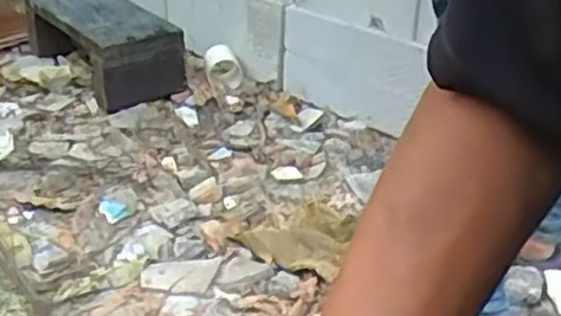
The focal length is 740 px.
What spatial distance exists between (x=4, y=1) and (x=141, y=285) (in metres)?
1.521

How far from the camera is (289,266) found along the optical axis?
45.94 inches

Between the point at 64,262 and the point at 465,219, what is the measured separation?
3.100 feet

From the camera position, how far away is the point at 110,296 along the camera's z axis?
1.105m

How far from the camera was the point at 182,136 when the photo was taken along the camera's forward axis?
61.81 inches

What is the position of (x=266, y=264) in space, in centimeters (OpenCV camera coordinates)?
(-2.1, 16.6, 116.4)

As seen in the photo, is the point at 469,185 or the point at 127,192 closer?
the point at 469,185

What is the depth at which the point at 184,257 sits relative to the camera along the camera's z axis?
3.882 ft

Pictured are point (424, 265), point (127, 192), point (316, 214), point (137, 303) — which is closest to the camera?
point (424, 265)

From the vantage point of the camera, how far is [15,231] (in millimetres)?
1250

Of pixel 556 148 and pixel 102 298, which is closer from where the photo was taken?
pixel 556 148

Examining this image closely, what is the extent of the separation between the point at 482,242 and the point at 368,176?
104.3cm

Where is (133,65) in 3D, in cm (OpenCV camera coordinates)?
(-32.1, -20.1, 161.7)

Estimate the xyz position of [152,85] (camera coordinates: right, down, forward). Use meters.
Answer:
(-0.287, -0.161, 1.659)

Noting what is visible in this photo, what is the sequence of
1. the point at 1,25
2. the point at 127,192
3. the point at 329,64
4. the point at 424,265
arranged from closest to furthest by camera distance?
the point at 424,265 < the point at 127,192 < the point at 329,64 < the point at 1,25

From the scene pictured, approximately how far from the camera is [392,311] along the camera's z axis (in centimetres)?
33.9

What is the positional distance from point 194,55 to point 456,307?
1501 mm

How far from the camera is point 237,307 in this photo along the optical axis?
3.560ft

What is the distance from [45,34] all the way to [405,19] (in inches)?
36.34

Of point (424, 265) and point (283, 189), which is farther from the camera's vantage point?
point (283, 189)

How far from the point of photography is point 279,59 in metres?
1.690

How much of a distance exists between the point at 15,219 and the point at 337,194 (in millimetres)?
563

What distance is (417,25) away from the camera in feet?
4.732
